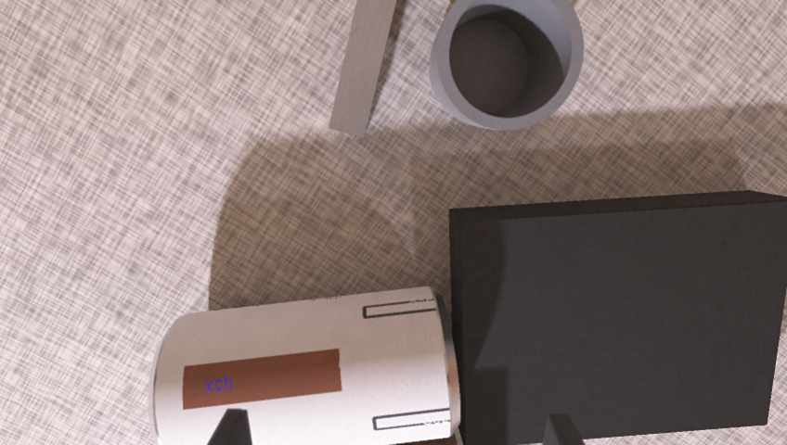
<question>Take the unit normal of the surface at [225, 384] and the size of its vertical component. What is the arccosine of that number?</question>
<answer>Around 30°.</answer>
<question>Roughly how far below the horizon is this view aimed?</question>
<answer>Around 77°.</answer>
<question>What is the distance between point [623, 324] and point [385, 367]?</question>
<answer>Around 0.117 m.</answer>
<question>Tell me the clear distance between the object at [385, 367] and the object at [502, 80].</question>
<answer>Around 0.073 m.</answer>
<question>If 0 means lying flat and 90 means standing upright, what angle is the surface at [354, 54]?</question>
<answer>Around 0°.</answer>
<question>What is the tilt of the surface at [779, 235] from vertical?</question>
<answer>Around 90°.</answer>
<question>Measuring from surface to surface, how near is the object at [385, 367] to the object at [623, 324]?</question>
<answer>Around 0.006 m.</answer>
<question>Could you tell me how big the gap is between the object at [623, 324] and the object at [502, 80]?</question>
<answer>Around 0.039 m.</answer>
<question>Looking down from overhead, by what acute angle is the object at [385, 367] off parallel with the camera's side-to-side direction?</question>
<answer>Around 6°.</answer>
